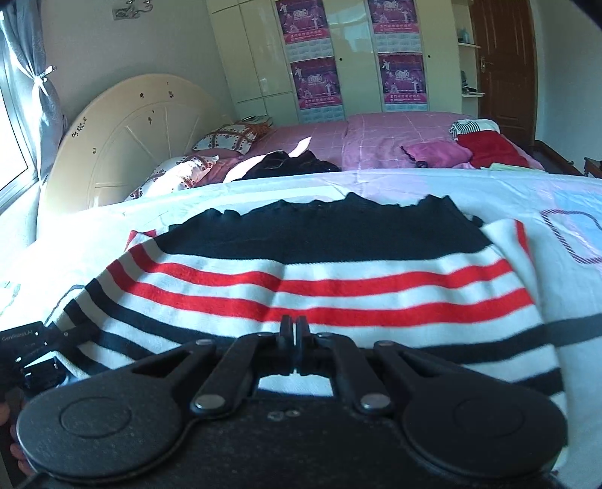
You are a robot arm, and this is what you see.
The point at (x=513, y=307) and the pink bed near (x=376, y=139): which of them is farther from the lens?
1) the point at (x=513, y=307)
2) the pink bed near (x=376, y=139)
2)
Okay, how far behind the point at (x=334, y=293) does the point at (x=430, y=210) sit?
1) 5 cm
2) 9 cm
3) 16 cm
1)
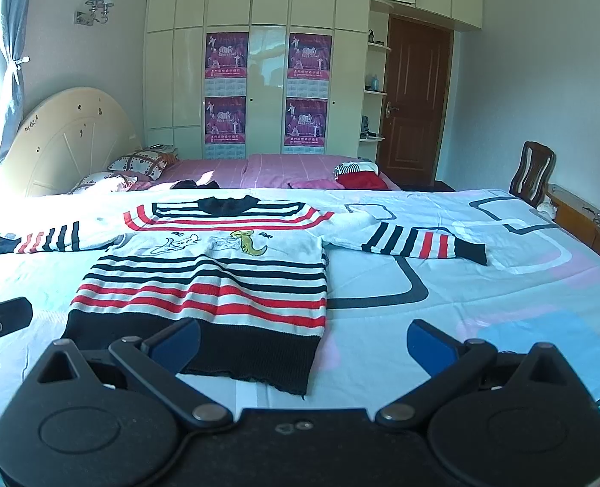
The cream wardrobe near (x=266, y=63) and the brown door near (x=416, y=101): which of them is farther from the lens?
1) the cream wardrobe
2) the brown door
2)
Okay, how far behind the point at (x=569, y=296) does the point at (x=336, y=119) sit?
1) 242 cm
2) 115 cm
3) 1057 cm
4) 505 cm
1)
